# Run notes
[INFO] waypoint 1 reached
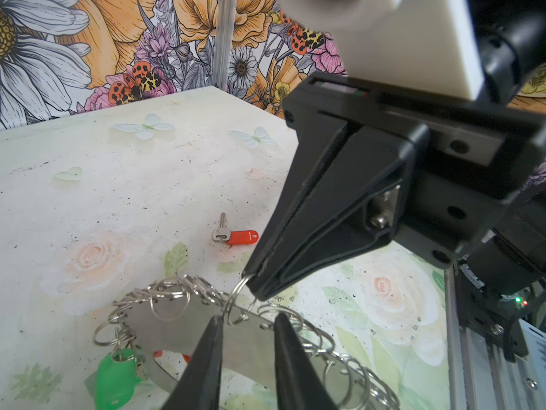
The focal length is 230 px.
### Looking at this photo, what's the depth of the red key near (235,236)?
~0.317 meters.

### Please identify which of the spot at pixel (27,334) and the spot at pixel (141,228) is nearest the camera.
The spot at pixel (27,334).

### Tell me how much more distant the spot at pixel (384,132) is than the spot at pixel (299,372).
~0.023 meters.

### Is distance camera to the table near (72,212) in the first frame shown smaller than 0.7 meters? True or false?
True.

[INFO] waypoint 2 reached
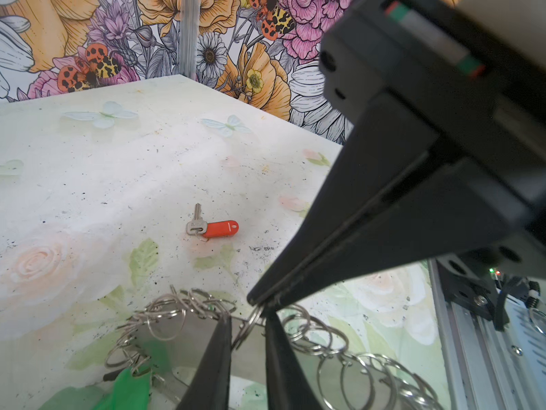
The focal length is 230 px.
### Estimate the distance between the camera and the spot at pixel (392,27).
~0.067 meters.

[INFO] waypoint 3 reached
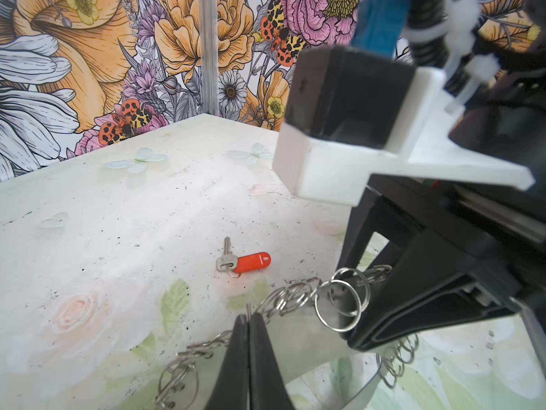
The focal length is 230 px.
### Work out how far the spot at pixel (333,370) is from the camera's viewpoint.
~0.203 meters.

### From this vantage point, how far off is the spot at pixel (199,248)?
~0.287 meters.

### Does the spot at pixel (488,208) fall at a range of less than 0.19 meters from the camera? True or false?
True.

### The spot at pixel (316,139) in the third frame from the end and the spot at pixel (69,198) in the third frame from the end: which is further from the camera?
The spot at pixel (69,198) in the third frame from the end.

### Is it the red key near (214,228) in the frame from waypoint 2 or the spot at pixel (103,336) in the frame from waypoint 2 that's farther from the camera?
The red key near (214,228) in the frame from waypoint 2.

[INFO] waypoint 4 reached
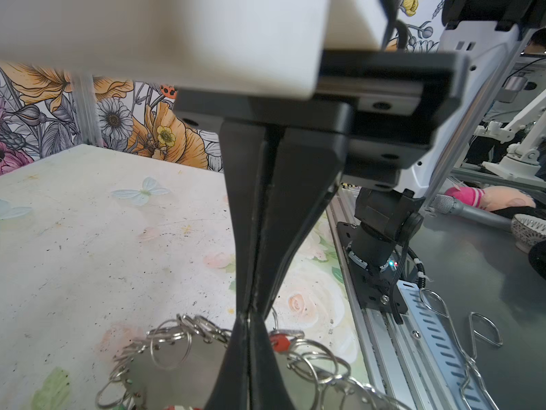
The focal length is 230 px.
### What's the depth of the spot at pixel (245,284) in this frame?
~0.094 meters.

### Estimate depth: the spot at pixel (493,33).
~0.268 meters.

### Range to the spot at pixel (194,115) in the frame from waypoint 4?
~0.089 meters.

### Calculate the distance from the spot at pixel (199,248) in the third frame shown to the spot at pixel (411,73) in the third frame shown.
~0.270 meters.

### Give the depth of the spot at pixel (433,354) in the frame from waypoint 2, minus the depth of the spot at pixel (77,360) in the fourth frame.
0.041 meters.

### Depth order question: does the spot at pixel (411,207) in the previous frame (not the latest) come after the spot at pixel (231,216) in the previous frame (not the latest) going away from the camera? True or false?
False.

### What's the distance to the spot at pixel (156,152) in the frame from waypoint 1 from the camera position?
~0.412 meters.

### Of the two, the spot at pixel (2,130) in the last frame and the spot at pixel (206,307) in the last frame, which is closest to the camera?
The spot at pixel (206,307) in the last frame.

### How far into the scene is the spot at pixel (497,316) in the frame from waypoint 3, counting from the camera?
~0.125 meters.

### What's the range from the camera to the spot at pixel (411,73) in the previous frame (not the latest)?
~0.071 meters.

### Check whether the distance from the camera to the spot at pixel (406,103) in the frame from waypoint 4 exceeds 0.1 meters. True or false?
False.

